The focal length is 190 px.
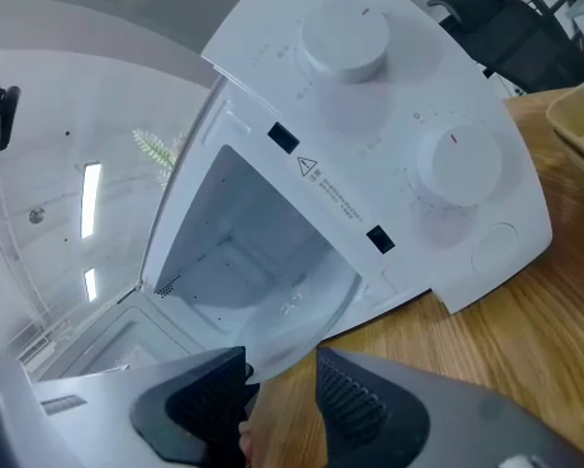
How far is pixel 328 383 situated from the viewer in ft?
0.247

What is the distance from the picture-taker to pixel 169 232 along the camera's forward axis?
0.633 ft

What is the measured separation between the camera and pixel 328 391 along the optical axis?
0.075m

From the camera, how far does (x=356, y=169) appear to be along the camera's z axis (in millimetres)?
96

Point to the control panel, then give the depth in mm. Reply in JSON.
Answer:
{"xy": [411, 151], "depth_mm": 83}

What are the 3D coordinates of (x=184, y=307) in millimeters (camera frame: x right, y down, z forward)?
(-188, 125, 290)

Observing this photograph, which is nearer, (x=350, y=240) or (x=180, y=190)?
(x=350, y=240)

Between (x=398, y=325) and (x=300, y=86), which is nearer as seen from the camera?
(x=300, y=86)

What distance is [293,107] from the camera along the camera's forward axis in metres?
0.094

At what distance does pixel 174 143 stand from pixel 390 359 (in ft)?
1.152

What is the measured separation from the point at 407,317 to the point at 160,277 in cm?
31.6

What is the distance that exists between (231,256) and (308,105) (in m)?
0.415

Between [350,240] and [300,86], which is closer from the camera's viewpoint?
[300,86]

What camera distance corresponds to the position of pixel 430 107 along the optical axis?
0.071 metres

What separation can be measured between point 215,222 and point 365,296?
0.965 ft

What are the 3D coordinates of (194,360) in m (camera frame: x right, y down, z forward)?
(-0.042, 0.054, 0.067)

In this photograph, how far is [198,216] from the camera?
20.4 centimetres

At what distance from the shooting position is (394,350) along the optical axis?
0.455ft
